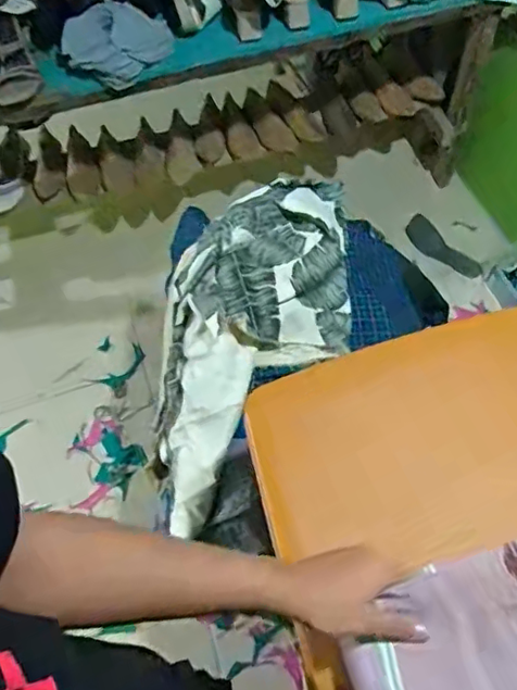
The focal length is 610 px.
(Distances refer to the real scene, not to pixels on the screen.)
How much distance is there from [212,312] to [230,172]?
88.1 cm

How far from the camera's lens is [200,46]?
1123mm

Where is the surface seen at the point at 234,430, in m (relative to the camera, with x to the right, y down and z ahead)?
(-0.034, 0.118, 0.876)

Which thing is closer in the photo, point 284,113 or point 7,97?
point 7,97

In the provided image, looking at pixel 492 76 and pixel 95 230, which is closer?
pixel 492 76

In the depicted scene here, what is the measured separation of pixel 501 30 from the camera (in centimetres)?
132.1

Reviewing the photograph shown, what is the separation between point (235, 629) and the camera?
1.232 m

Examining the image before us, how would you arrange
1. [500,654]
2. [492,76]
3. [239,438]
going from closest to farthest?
[500,654] < [239,438] < [492,76]

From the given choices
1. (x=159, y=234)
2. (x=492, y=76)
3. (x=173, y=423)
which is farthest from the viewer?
(x=159, y=234)

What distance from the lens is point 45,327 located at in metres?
1.588

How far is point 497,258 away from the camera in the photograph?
5.199 ft

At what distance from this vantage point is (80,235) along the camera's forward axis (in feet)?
5.600

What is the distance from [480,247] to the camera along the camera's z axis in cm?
160.5

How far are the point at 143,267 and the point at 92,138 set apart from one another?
396 millimetres

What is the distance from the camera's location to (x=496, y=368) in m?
0.623

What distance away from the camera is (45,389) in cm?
149.1

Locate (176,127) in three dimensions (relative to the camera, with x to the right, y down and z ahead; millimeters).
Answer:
(-218, -581, 1582)

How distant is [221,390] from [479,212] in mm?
1084

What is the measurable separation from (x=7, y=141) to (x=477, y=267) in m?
1.253

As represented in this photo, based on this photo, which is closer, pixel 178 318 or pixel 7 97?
pixel 178 318

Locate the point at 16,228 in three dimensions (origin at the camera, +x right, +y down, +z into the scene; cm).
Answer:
(-65.2, -31.8, 164.1)

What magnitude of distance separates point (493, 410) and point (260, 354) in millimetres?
349

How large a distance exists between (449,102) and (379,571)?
1.426 m
